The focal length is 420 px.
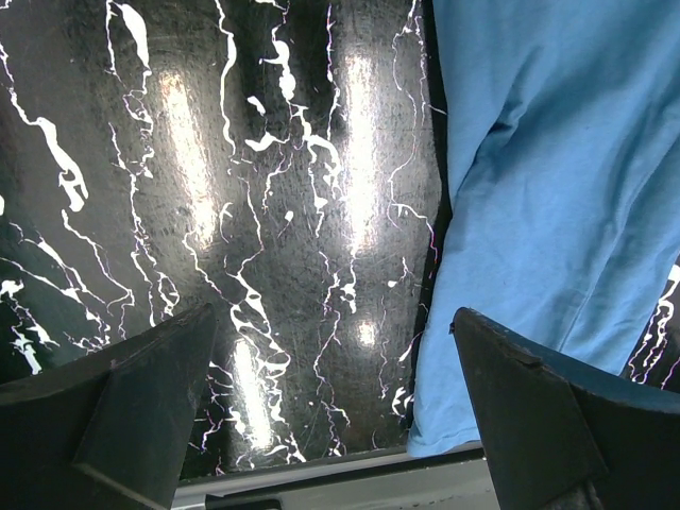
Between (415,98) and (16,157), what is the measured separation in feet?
0.718

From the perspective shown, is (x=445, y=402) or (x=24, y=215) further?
(x=445, y=402)

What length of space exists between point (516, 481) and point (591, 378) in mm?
33

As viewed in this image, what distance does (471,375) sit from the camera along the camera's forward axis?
0.133 m

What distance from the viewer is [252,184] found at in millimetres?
245

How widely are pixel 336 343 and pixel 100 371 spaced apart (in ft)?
0.801

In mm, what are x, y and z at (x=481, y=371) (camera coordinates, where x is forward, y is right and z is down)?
(122, 42, 33)

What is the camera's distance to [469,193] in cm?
24.4

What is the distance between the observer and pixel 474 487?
456 mm

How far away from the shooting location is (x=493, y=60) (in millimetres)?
212

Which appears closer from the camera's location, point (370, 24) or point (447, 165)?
point (370, 24)

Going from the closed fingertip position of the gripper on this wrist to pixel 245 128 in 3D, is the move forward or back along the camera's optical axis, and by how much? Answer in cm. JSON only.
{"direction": "forward", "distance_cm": 7.9}

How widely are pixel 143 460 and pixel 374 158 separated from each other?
0.197 m

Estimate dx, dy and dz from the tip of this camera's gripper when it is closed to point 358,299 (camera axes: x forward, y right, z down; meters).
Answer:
(0.151, 0.014, 0.010)

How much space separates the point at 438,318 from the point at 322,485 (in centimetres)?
23.7

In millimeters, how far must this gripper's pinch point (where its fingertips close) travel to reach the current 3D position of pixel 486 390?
56

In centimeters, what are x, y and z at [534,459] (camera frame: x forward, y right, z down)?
(8.9, 4.2, 4.3)

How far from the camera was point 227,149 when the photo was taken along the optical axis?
9.15 inches

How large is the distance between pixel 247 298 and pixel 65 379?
0.208m

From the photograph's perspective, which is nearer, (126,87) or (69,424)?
(69,424)

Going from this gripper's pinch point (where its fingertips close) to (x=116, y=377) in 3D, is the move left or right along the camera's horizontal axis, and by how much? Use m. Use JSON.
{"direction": "left", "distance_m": 0.044}

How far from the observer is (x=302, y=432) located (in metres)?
0.370

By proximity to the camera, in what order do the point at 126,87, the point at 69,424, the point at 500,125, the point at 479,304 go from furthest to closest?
the point at 479,304 → the point at 500,125 → the point at 126,87 → the point at 69,424

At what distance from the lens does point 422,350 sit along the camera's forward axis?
0.322 meters

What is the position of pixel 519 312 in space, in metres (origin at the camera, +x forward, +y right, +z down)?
(0.316, 0.136, 0.041)

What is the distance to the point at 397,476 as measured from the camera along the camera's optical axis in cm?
42.6

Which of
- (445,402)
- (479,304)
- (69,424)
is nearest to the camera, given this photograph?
(69,424)
